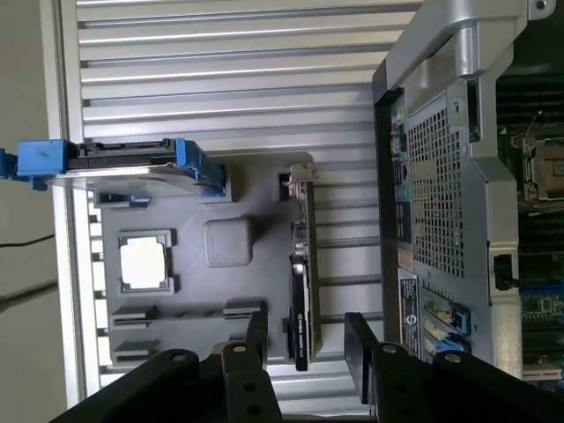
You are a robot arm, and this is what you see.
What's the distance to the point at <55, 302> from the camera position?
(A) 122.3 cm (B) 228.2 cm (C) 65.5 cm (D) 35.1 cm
(A)
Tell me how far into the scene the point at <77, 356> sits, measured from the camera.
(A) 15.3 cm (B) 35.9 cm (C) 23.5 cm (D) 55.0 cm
(B)
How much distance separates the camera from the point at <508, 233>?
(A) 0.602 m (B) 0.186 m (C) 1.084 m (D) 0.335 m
(B)
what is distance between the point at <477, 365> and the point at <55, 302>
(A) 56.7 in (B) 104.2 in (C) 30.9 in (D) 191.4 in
(A)
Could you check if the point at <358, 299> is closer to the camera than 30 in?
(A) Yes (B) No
(A)
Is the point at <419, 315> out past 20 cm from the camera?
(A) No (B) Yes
(B)
